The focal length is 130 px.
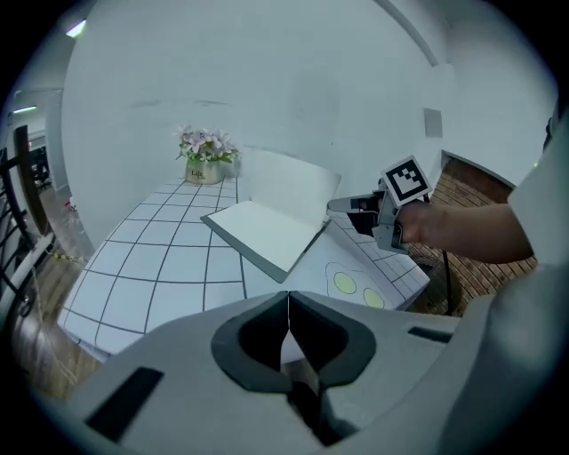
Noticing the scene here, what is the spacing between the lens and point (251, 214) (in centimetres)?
32.8

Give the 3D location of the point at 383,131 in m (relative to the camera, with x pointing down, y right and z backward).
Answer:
(-0.573, 0.594, -0.600)

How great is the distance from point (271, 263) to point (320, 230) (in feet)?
0.616

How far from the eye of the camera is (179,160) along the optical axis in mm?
451

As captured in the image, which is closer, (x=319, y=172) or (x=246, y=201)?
(x=319, y=172)

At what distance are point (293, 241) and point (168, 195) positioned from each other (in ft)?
1.187

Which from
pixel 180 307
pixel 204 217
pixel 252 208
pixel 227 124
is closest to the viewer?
pixel 180 307

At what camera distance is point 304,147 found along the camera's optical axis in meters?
0.578

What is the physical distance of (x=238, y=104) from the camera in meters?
0.410

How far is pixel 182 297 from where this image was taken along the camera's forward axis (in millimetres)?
129

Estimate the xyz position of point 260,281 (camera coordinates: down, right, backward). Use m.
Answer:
(0.080, -0.035, -0.184)

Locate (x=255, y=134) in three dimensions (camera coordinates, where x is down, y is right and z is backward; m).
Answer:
(-0.385, -0.124, -0.496)

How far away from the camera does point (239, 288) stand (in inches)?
6.49

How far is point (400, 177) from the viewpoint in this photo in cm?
16.5

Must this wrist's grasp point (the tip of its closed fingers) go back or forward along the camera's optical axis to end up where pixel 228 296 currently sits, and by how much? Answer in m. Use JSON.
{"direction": "forward", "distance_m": 0.041}

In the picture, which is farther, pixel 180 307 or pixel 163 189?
pixel 163 189

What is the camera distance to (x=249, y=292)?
164 millimetres

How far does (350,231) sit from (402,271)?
0.195 metres

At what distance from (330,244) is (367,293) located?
136mm

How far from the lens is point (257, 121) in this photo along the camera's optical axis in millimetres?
467

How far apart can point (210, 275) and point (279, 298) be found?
0.402 feet

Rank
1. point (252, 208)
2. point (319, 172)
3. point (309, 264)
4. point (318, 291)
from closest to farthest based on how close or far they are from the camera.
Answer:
1. point (318, 291)
2. point (309, 264)
3. point (319, 172)
4. point (252, 208)

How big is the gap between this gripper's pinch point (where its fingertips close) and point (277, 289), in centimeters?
8.1

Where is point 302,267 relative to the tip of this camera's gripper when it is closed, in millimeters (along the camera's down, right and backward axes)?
(20, 23, -116)

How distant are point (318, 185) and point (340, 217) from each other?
0.228 metres

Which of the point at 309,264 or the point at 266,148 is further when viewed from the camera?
the point at 266,148

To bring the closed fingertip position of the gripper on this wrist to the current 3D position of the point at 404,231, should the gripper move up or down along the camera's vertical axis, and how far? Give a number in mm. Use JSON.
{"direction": "up", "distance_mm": 44}
